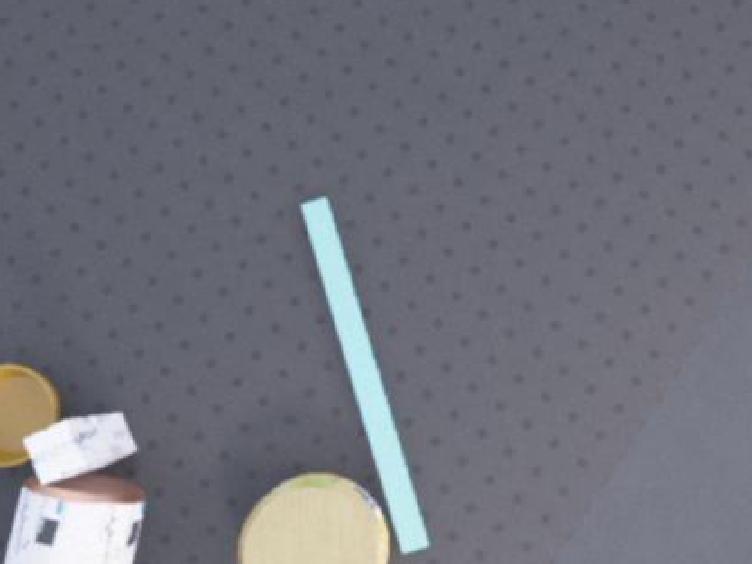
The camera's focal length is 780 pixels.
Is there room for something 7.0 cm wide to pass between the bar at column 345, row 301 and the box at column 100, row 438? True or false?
True.

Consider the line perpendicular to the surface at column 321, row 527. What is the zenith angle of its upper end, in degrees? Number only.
0

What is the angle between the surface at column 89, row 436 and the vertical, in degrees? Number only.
0

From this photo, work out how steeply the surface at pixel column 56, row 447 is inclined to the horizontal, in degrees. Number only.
0

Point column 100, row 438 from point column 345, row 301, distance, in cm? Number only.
16.2

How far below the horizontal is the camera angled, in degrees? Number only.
82

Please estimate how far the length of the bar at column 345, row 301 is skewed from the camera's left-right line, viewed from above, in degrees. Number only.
74

